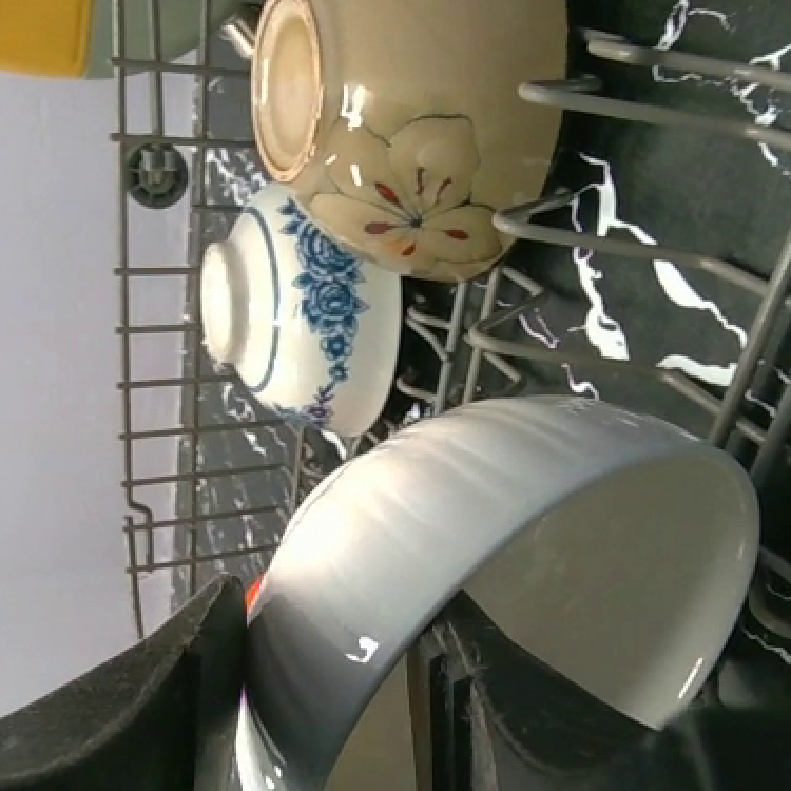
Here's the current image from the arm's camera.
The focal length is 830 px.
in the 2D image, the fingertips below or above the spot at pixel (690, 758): Above.
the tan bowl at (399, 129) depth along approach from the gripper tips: 11.8 cm.
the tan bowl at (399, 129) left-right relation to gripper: Right.
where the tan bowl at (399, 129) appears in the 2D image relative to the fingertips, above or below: Above.
